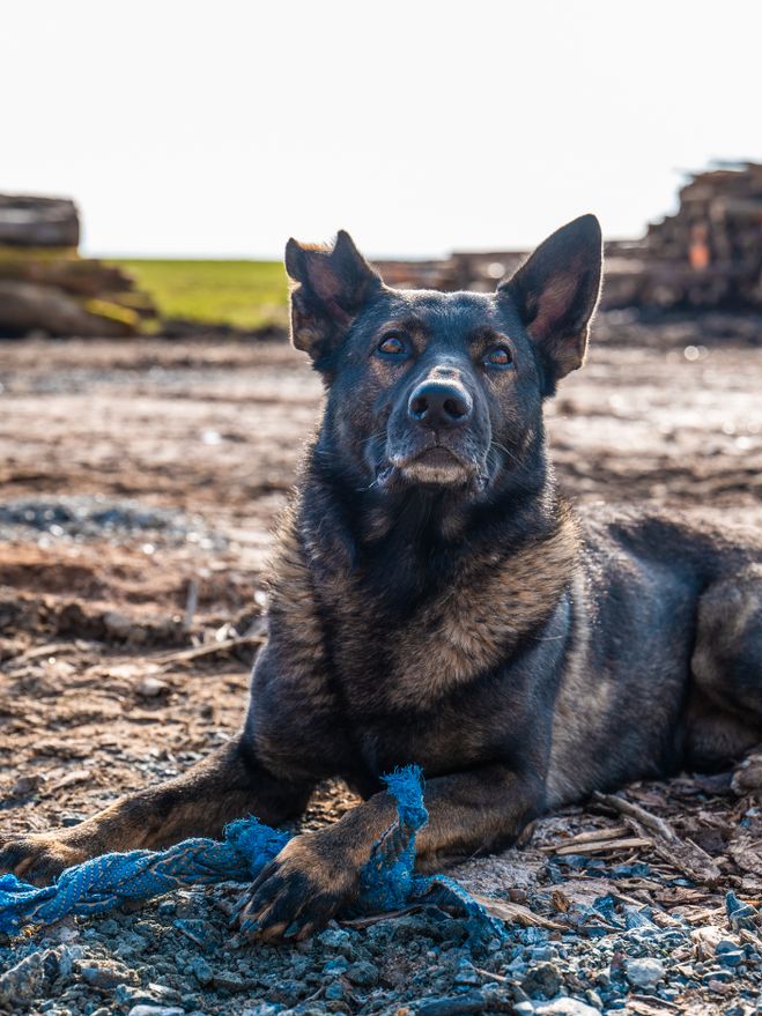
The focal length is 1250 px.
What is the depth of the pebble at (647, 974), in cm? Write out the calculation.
Edge pixels: (625, 972), (665, 972)
Real size ≈ 9.3 cm
Size in the image = 665 - 625 = 40 px
Depth = focal length * real size / size in the image = 1250 * 9.3 / 40 = 290.6 cm
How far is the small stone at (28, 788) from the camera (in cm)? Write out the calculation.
Edge pixels: (11, 789), (45, 783)
Real size ≈ 11.2 cm
Size in the image = sqrt((45 - 11)^2 + (789 - 783)^2) = 35 px
Depth = focal length * real size / size in the image = 1250 * 11.2 / 35 = 400.0 cm
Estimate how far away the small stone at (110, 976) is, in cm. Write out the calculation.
Edge pixels: (77, 974), (137, 975)
Real size ≈ 13.4 cm
Size in the image = sqrt((137 - 77)^2 + (975 - 974)^2) = 60 px
Depth = focal length * real size / size in the image = 1250 * 13.4 / 60 = 279.2 cm
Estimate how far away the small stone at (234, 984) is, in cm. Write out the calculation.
Edge pixels: (212, 979), (256, 988)
Real size ≈ 10.2 cm
Size in the image = sqrt((256 - 212)^2 + (988 - 979)^2) = 45 px
Depth = focal length * real size / size in the image = 1250 * 10.2 / 45 = 283.3 cm
